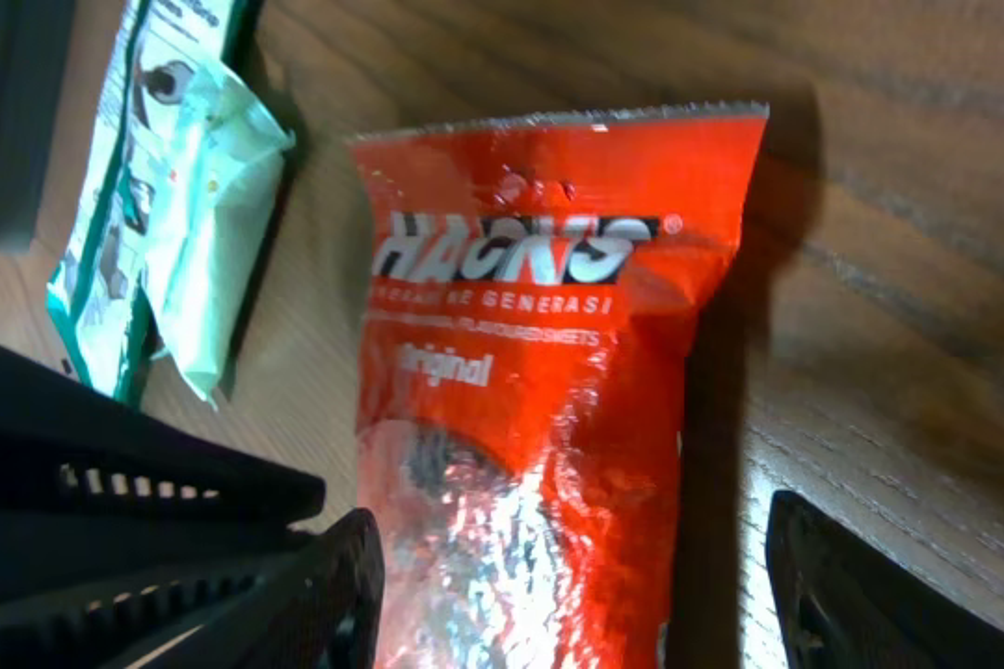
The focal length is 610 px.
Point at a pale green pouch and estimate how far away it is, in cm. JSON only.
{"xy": [224, 166], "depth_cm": 21.6}
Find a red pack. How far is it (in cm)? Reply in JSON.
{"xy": [558, 220], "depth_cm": 12.6}
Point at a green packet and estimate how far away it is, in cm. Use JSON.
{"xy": [179, 34], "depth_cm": 26.4}
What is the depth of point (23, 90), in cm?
40.4
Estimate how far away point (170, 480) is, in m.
0.13
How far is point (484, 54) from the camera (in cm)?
17.5
